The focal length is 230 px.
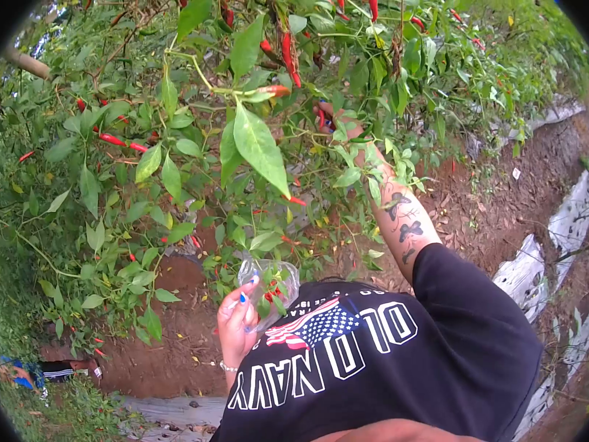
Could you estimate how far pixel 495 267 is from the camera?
3.676 ft

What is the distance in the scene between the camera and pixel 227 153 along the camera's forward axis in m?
0.109

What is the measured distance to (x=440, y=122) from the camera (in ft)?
0.958

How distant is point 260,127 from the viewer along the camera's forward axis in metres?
0.110

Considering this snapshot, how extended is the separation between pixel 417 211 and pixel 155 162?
0.354 metres

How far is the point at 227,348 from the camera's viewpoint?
30.5cm

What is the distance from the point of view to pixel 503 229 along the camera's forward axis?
126.0 cm

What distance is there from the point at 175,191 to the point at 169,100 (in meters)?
0.081

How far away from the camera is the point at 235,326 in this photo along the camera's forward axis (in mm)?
306

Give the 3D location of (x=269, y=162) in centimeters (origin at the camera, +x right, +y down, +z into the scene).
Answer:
(-1.3, -3.1, 11.6)

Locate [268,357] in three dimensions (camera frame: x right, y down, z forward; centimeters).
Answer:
(-3.1, 16.1, 23.2)

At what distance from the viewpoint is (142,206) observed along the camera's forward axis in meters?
0.287

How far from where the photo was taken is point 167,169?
0.558 ft

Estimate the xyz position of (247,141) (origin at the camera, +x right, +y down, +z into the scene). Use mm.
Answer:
(-24, -40, 107)

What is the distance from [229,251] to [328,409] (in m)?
0.509

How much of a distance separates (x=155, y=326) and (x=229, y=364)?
136mm
